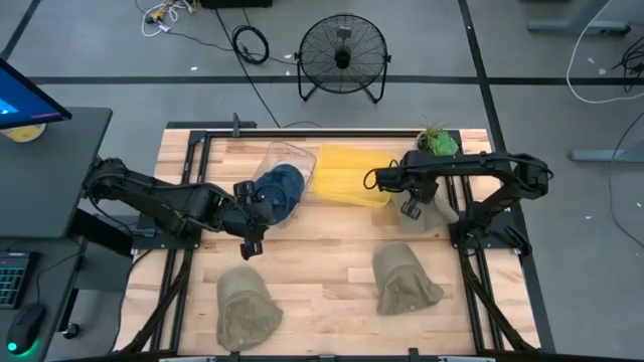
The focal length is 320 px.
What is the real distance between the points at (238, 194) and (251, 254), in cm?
14.8
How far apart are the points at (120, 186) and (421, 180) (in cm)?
65.3
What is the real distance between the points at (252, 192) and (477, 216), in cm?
61.4
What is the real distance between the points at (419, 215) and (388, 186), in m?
0.138
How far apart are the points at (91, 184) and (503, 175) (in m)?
0.869
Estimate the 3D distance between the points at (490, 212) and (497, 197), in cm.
6.8
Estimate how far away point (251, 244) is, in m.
0.751
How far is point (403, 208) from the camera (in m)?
0.926
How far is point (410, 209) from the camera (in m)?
0.916
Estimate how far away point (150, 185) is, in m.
0.627
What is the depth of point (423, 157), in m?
0.760
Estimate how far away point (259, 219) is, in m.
0.655
